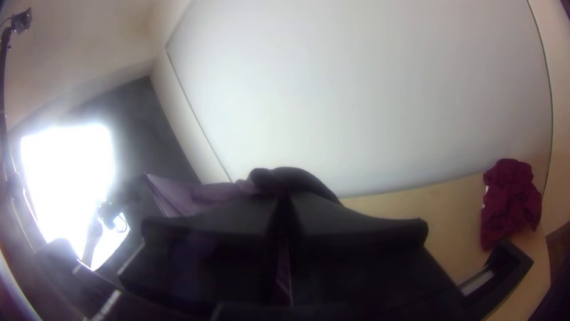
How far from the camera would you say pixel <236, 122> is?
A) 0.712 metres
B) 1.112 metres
B) 1.112 metres
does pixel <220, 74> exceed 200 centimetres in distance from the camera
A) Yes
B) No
B) No
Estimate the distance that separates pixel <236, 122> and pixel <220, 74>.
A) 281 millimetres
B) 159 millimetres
A) 281 millimetres
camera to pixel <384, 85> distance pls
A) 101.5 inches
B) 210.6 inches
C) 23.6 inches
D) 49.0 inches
C) 23.6 inches
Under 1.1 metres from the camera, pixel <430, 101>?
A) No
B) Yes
B) Yes
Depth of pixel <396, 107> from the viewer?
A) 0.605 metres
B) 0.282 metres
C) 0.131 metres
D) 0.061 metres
A) 0.605 metres
